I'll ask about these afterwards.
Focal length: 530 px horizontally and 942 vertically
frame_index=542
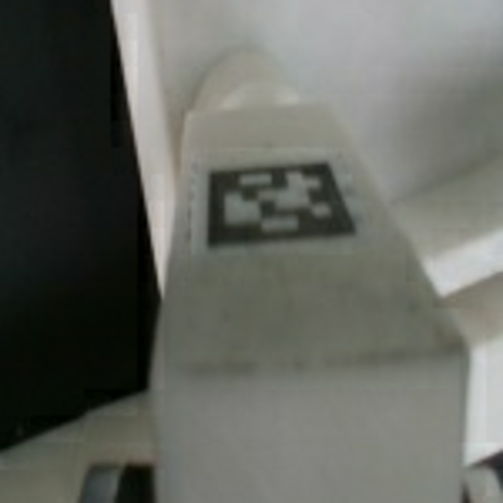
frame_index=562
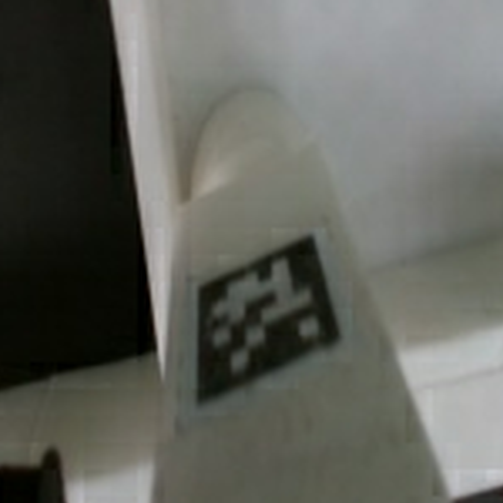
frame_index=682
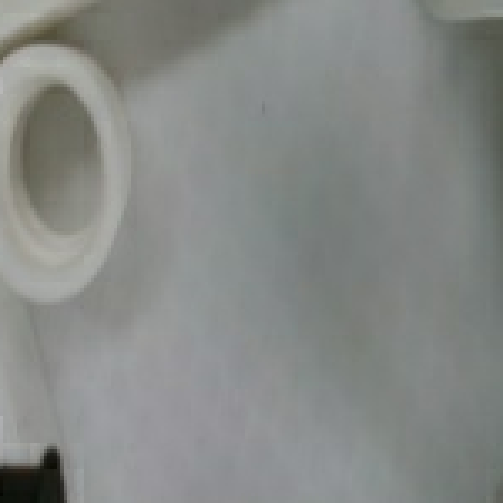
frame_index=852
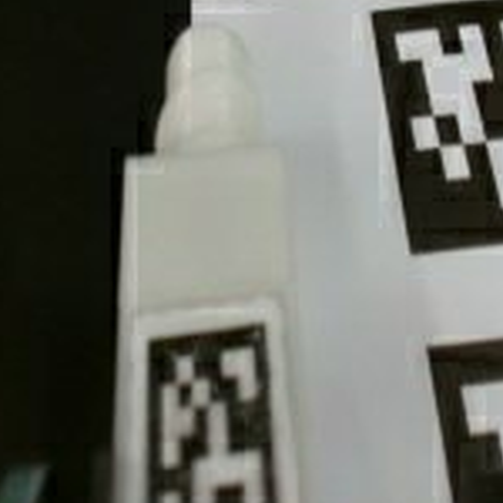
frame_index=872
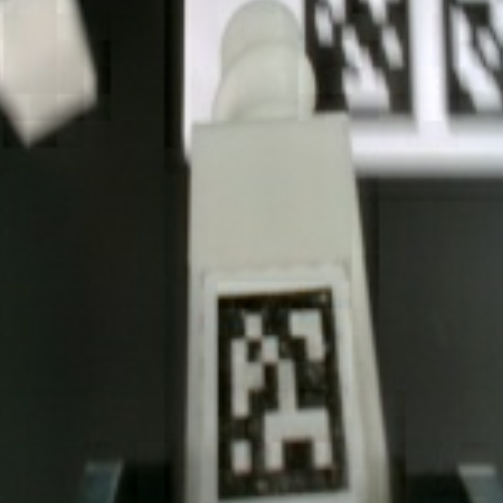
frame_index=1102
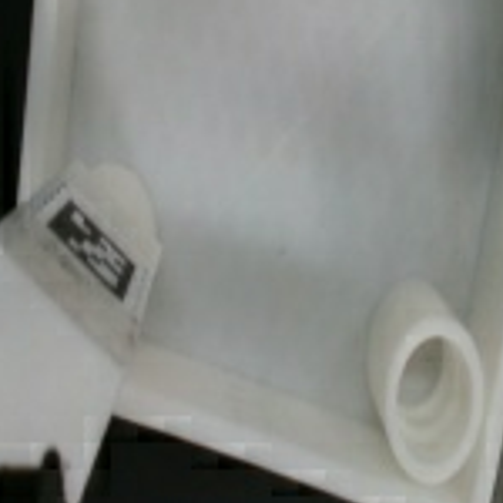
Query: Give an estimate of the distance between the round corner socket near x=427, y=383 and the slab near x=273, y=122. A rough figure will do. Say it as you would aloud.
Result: Seventy-six millimetres.
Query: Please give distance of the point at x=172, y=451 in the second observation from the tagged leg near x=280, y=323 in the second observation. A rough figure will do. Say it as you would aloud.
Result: Nineteen millimetres.
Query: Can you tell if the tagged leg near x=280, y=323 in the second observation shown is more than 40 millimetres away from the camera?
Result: Yes.
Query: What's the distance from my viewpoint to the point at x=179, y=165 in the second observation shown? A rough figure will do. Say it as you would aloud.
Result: One hundred thirty-nine millimetres.
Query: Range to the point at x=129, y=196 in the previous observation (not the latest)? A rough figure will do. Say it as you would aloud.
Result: Two hundred seventeen millimetres.
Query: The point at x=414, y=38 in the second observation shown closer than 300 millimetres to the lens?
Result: Yes.
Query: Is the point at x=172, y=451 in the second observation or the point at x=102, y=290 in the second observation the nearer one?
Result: The point at x=172, y=451 in the second observation.
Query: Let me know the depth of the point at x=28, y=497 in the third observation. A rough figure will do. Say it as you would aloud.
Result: Seventy-five millimetres.
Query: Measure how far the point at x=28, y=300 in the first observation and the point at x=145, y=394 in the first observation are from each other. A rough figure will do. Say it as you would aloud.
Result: Thirty-six millimetres.
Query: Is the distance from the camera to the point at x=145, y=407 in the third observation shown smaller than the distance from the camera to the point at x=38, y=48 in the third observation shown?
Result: No.
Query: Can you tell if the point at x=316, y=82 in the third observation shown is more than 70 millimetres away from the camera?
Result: Yes.
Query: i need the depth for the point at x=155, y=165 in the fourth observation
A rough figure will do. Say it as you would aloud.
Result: One hundred millimetres.
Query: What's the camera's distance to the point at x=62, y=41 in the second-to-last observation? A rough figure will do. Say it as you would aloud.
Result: One hundred ninety-four millimetres.
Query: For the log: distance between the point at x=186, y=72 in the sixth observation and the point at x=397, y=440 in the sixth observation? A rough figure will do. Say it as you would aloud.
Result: One hundred one millimetres.
